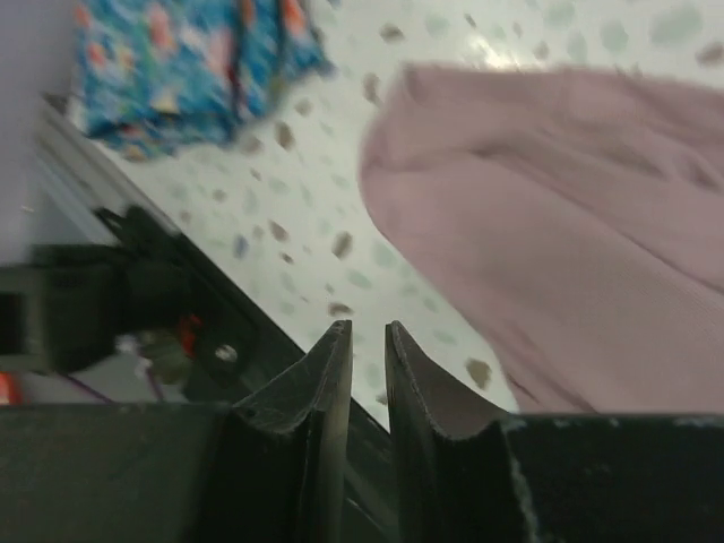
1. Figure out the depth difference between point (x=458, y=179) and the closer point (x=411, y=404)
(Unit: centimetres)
19.2 centimetres.
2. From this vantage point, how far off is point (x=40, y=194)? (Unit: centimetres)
I'd estimate 53.2 centimetres.
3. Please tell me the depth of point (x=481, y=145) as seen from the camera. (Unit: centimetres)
Looks like 26.6 centimetres.
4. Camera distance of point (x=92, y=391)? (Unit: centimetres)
Depth: 50.2 centimetres.
